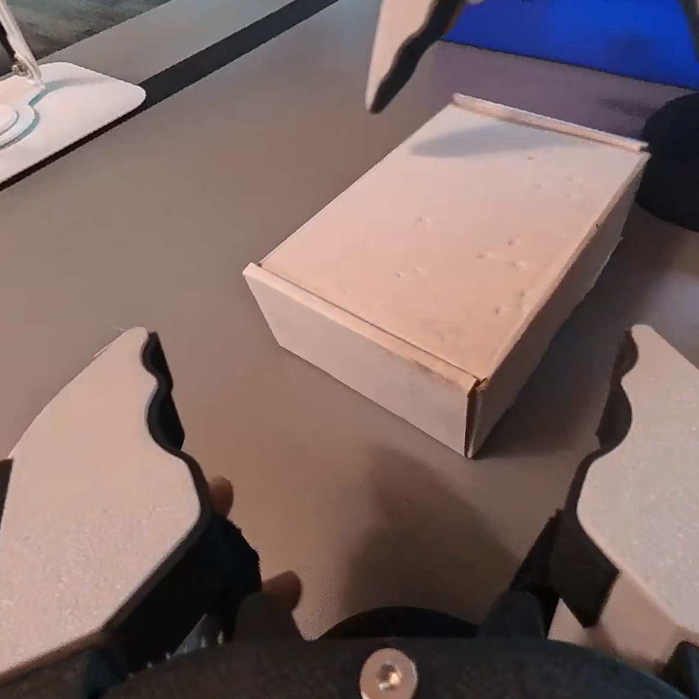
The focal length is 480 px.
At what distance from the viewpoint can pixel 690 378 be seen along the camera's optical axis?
9.2cm

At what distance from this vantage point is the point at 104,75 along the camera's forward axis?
458 mm

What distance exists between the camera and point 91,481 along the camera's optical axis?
81mm

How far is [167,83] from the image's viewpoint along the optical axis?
0.439m

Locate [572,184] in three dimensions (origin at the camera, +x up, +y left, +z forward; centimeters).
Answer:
(7.1, -9.7, 19.9)

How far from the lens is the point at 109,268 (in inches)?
11.60

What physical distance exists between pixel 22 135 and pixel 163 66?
0.138m

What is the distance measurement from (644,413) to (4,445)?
254 millimetres

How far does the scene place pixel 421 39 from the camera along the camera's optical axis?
0.600ft

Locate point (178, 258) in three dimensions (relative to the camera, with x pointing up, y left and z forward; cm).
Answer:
(5.3, 9.7, 29.1)

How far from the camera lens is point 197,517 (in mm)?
73

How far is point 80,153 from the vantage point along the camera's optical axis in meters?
0.383

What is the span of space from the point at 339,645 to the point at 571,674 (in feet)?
0.080

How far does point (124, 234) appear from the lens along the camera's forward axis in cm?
31.3

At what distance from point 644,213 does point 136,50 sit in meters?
0.490

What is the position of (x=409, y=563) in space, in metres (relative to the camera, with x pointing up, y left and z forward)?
(-0.076, -0.022, 0.170)
